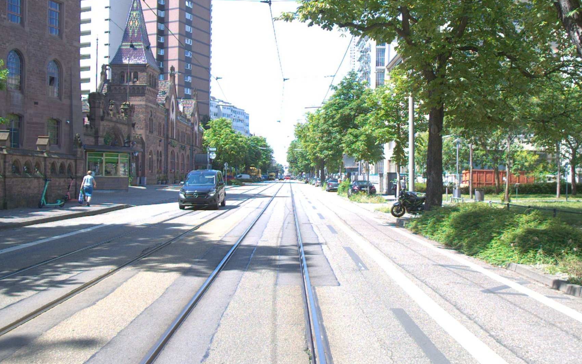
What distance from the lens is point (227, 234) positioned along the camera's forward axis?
1506 centimetres

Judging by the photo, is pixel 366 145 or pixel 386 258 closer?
pixel 386 258

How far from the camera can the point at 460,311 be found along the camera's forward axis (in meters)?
6.61

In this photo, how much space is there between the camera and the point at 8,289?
7465mm

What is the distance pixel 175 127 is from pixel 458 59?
53366mm

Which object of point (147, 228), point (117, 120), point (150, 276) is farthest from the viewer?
point (117, 120)

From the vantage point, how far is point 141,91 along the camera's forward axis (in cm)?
5706

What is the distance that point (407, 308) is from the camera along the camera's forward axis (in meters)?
6.73

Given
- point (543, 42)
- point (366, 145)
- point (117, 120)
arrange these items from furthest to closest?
point (117, 120)
point (366, 145)
point (543, 42)

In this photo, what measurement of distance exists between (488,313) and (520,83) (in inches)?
585

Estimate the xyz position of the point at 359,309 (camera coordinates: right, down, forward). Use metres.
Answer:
(0.81, 1.44, 6.55)

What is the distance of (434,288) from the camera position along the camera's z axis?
7981 millimetres

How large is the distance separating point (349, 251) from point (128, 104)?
4618 centimetres

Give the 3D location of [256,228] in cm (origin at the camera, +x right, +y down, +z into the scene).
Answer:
(-104, 135, 1693)

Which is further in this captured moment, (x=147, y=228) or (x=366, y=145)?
(x=366, y=145)

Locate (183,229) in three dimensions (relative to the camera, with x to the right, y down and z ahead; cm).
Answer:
(-316, 133, 1638)

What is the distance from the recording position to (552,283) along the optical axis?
8.89 meters

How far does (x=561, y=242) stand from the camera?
10.6 m

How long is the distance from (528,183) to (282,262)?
1675 inches

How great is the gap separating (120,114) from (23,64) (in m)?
22.5

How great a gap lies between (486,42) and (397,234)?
7141mm

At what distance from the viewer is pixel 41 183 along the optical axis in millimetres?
24160

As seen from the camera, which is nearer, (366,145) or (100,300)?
(100,300)
